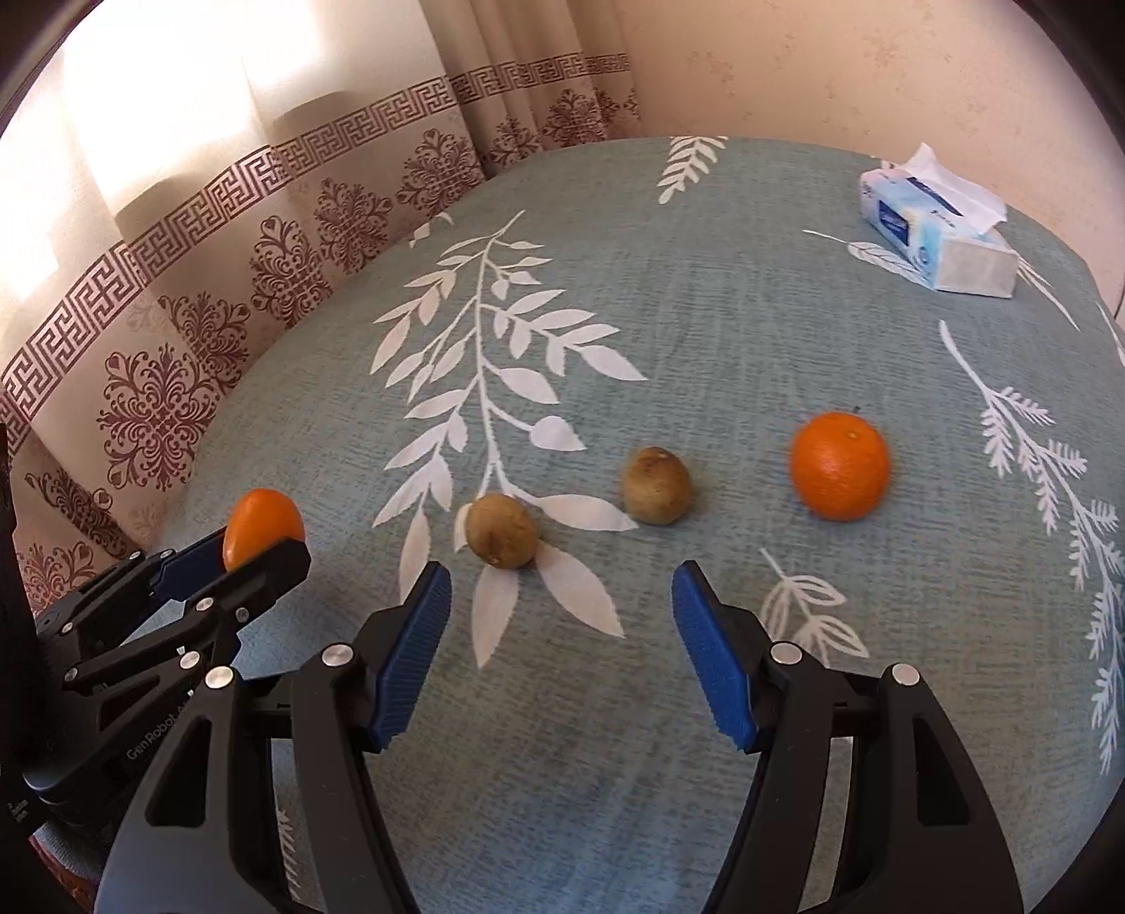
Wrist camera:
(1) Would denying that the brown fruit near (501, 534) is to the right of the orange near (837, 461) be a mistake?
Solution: no
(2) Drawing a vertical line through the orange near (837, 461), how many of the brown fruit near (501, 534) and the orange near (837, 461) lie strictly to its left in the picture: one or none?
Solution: one
